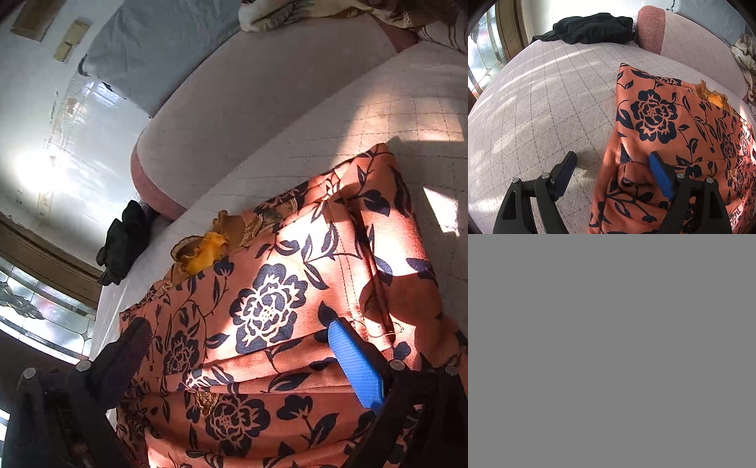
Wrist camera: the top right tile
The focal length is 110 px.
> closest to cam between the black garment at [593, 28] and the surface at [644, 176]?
the surface at [644, 176]
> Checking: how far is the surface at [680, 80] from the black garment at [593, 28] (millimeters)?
about 284 millimeters
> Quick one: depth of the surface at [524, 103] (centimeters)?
about 15.5 centimeters
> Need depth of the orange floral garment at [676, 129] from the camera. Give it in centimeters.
about 12.6 centimeters
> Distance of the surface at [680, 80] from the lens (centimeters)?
about 19.8 centimeters
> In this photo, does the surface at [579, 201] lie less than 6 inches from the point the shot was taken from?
yes
